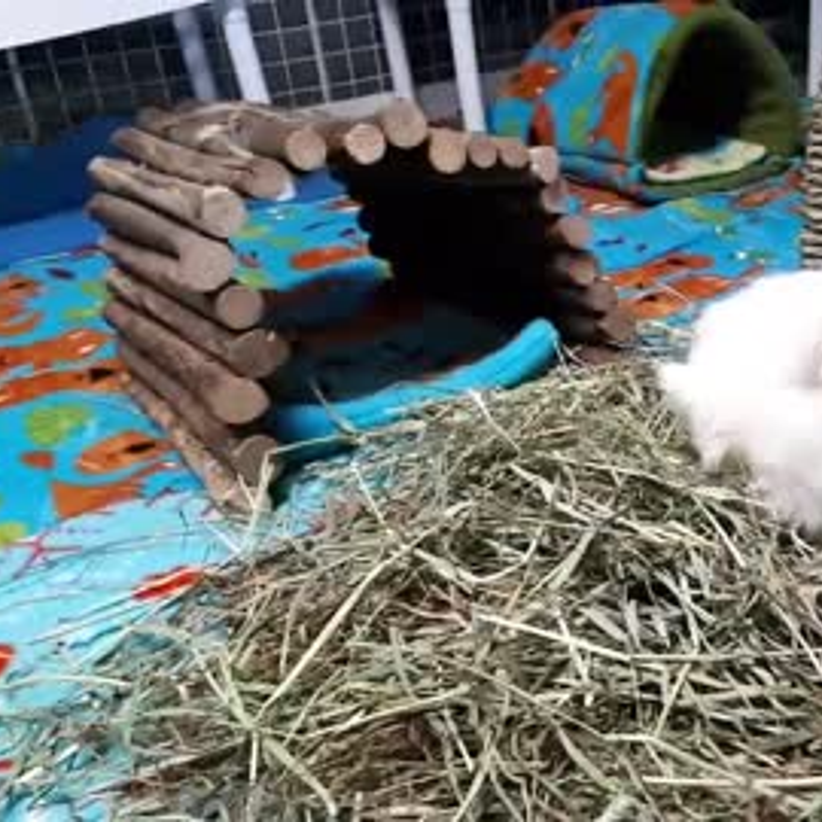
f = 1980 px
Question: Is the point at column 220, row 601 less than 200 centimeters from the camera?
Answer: Yes

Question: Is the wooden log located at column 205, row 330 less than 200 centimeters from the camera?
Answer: Yes

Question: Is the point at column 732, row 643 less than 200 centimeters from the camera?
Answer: Yes

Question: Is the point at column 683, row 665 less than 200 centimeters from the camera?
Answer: Yes

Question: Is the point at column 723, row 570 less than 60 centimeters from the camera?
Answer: No

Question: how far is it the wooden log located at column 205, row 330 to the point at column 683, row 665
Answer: ~43.0 centimeters

